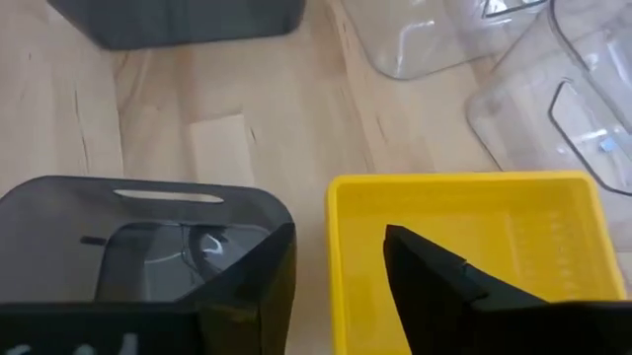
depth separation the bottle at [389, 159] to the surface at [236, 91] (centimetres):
Not in view.
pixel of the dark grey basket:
[149, 237]
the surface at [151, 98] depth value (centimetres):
25.1
